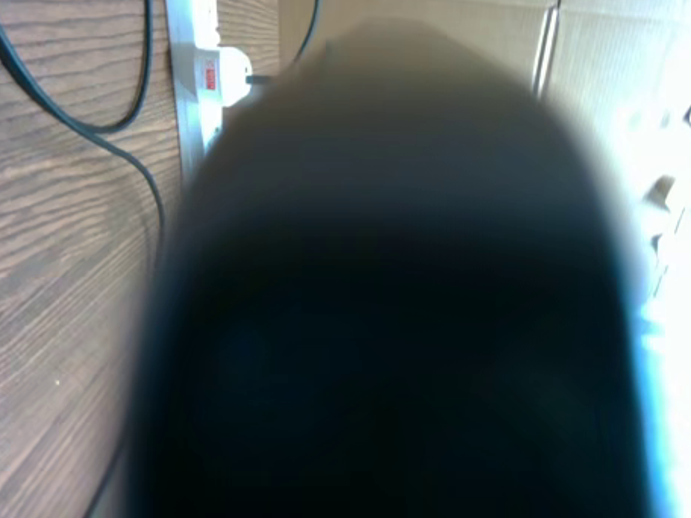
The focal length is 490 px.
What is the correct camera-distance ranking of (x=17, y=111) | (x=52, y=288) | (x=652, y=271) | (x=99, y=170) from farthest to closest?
(x=652, y=271) → (x=99, y=170) → (x=52, y=288) → (x=17, y=111)

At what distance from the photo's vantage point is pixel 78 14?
0.33m

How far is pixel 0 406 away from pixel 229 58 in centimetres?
31.3

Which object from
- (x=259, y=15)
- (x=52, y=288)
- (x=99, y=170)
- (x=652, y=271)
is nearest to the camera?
(x=52, y=288)

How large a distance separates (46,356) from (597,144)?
0.86m

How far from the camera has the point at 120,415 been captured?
1.379 ft

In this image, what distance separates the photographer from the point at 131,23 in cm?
38.7

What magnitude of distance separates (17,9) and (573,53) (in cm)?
77.8

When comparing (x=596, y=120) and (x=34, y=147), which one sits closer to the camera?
(x=34, y=147)

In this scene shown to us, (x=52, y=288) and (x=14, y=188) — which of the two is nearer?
(x=14, y=188)

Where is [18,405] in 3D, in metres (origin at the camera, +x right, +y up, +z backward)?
(-0.189, -0.085, -0.307)

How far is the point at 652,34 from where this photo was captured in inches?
29.73

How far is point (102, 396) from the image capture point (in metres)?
0.39

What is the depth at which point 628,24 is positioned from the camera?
2.479ft

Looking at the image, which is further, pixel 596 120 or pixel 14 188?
pixel 596 120

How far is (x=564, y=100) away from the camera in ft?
2.68

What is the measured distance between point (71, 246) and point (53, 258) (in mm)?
17

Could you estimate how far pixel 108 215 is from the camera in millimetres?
379

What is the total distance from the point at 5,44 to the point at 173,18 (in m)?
0.20

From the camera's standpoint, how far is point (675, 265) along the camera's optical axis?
35.53 inches

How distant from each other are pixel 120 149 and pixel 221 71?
116 mm

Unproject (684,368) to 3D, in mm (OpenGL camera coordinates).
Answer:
(734, -239, -987)

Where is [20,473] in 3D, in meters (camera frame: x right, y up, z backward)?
(-0.192, -0.128, -0.314)
